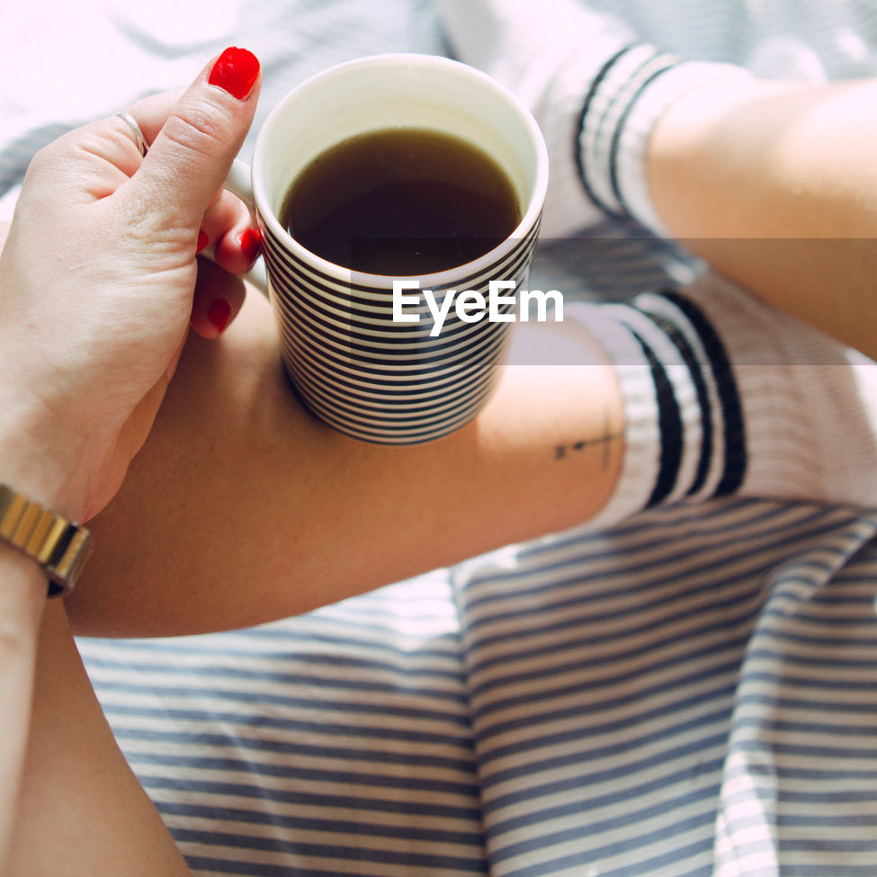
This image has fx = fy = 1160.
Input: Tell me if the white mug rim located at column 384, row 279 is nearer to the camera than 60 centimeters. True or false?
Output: True
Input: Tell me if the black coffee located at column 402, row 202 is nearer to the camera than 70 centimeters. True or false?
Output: True
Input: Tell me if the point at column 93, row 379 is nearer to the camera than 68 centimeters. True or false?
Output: True
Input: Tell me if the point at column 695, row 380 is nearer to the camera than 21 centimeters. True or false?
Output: False
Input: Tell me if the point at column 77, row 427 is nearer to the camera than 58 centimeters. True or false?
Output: True
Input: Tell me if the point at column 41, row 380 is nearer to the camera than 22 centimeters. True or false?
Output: False
